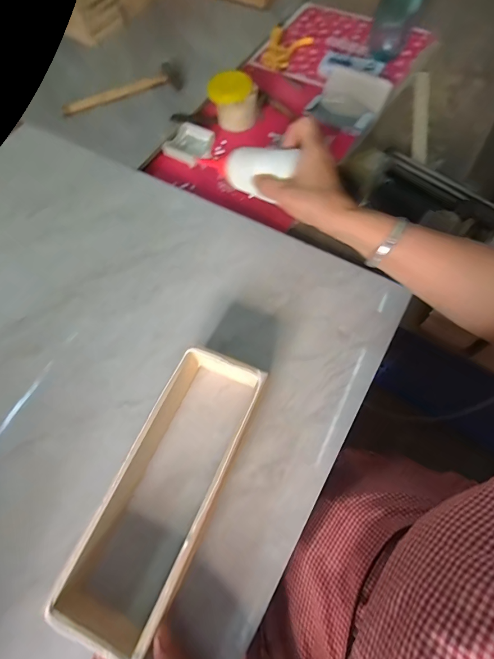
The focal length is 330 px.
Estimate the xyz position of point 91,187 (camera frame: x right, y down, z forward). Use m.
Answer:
(-0.268, -0.246, 0.568)

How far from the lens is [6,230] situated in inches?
20.32

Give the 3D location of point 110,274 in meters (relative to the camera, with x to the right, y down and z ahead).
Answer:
(-0.209, -0.084, 0.502)

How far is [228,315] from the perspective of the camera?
1.520ft

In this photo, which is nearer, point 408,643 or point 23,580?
point 408,643

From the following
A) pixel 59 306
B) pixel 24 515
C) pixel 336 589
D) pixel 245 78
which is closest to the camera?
pixel 336 589

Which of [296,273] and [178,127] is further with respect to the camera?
[178,127]

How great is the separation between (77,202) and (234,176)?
0.301 metres

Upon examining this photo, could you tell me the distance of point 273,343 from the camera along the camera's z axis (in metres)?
0.447

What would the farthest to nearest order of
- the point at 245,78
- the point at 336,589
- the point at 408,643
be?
the point at 245,78 > the point at 336,589 > the point at 408,643

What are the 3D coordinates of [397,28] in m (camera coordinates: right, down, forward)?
(0.336, -0.671, 0.733)

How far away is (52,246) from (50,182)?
0.427ft

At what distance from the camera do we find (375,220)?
1.188ft

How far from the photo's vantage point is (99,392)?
1.426ft

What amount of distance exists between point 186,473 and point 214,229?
0.353 meters

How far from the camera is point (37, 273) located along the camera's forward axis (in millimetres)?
497

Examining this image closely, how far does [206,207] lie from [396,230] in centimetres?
30.7

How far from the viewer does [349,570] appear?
1.096 ft

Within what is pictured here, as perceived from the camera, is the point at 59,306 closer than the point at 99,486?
No

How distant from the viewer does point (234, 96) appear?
613 millimetres

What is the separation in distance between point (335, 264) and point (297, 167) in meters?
0.159

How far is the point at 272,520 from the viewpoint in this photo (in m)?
0.359

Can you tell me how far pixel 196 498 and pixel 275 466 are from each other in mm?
99
